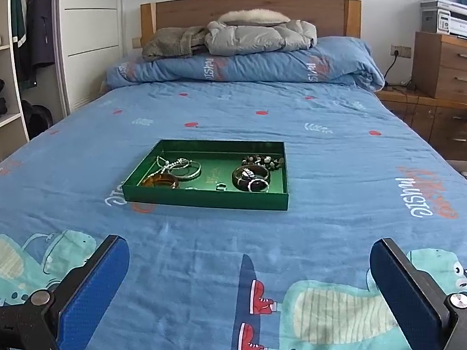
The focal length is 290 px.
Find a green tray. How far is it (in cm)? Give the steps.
Location: (219, 157)
Edges: (133, 171), (286, 176)
Span in pixels = √((286 - 133)² + (176 - 171)²) = 153 px
Real span ≈ 31.2 cm
Depth = focal length × real span / span in pixels = 290 × 31.2 / 153 = 59.1 cm
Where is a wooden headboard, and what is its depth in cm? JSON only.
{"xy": [334, 16], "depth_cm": 169.4}
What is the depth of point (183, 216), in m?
0.455
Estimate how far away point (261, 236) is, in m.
0.413
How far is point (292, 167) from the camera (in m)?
0.614
